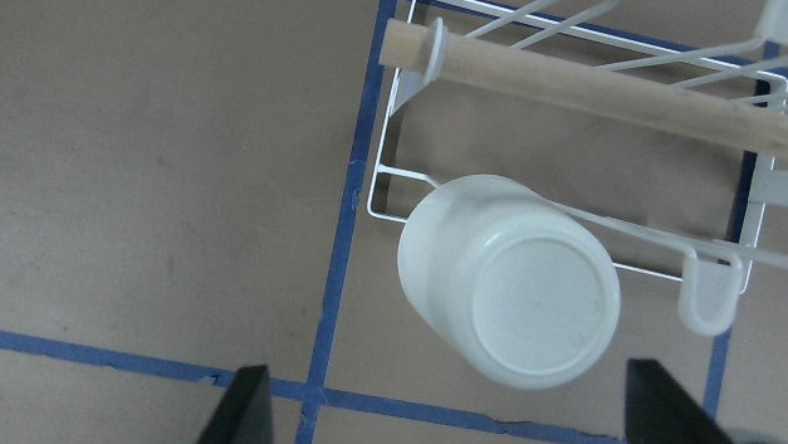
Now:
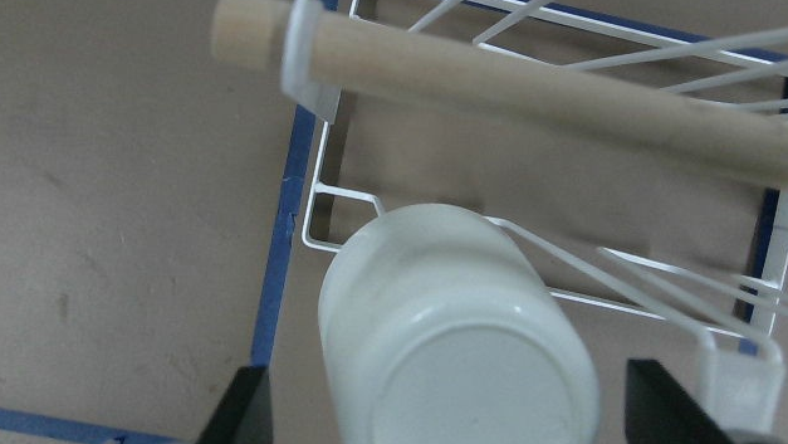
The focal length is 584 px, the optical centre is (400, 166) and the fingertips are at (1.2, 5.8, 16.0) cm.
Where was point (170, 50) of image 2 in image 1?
[258, 55]
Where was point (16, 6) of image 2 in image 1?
[133, 20]
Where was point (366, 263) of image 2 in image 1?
[448, 210]
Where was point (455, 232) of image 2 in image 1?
[510, 188]
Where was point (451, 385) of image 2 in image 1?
[522, 278]
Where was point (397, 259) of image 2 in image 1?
[474, 204]
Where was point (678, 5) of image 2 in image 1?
[669, 22]
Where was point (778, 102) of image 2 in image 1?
[752, 98]
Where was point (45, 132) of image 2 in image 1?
[155, 123]
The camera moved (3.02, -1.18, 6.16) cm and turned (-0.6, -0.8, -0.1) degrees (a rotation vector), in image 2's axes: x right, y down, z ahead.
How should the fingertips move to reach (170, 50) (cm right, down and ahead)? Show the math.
Match in image 1: (258, 55)
Lens distortion: small
With the camera's turn undone = (258, 55) rotated by (0.6, 0.8, 0.1) degrees = (267, 49)
Shift in x = 267 − 170 = 97 px
Pixels from centre = 267 − 400 = -133 px
Depth = (focal length × move right − pixels from centre × move ahead) / shift = (584 × 3.02 − (-133) × 6.16) / 97 = (1763.68 − (-819.28)) / 97 = 2582.96 / 97 = 26.6 cm
Right of the camera = (x − centre x) × depth / focal length = (170 − 400) × 26.6 / 584 = -10.5 cm
Down from the camera = (y − centre y) × depth / focal length = (50 − 166) × 26.6 / 584 = -5.3 cm
Offset = (right, down, depth) − fingertips = (-10.5, -5.3, 26.6) − (1.2, 5.8, 16.0) = (-11.7, -11.1, 10.6) cm
Between the fingers? no
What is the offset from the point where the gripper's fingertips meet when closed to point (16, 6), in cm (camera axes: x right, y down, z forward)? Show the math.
Match in image 1: (133, 20)
Lens distortion: small
With the camera's turn undone = (133, 20) rotated by (0.6, 0.8, 0.1) degrees = (142, 14)
Shift in x = 142 − 16 = 126 px
Pixels from centre = 142 − 400 = -258 px
Depth = (focal length × move right − pixels from centre × move ahead) / shift = (584 × 3.02 − (-258) × 6.16) / 126 = (1763.68 − (-1589.28)) / 126 = 3352.96 / 126 = 26.6 cm
Right of the camera = (x − centre x) × depth / focal length = (16 − 400) × 26.6 / 584 = -17.5 cm
Down from the camera = (y − centre y) × depth / focal length = (6 − 166) × 26.6 / 584 = -7.3 cm
Offset = (right, down, depth) − fingertips = (-17.5, -7.3, 26.6) − (1.2, 5.8, 16.0) = (-18.7, -13.1, 10.6) cm
Between the fingers? no
